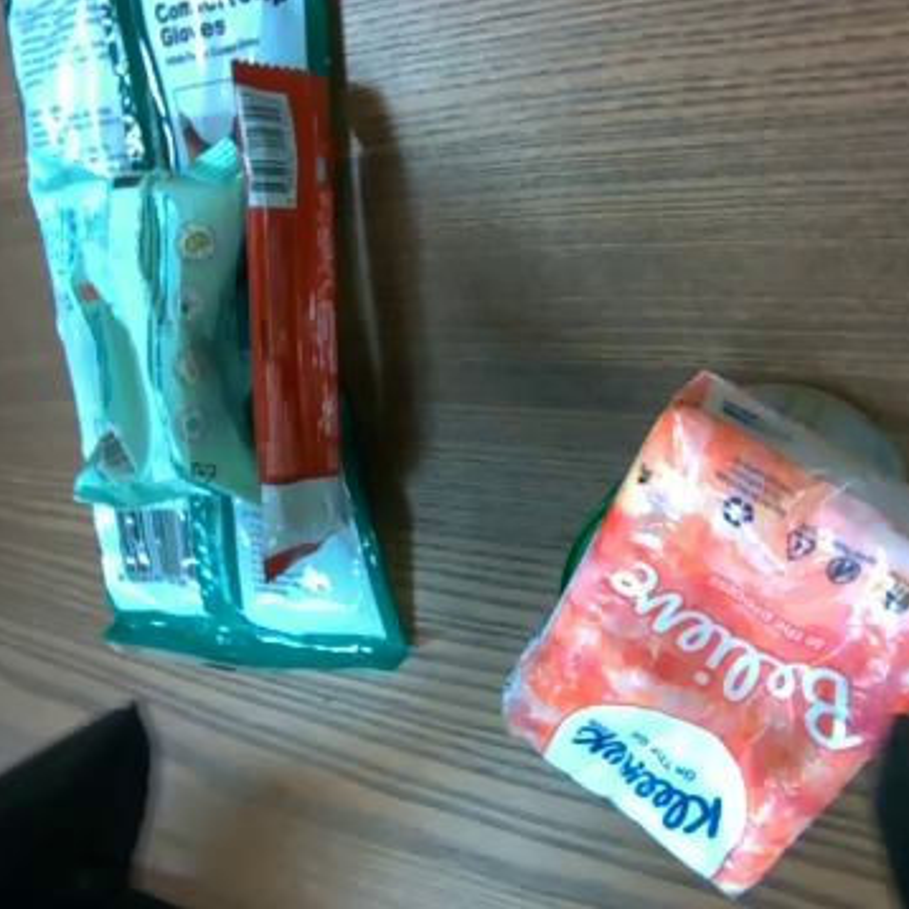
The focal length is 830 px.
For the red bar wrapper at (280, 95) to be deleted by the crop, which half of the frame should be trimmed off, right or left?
left
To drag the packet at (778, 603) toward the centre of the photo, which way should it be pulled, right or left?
left
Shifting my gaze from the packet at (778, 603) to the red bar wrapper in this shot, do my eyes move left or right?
left
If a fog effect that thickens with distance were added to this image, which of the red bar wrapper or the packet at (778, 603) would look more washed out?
the red bar wrapper
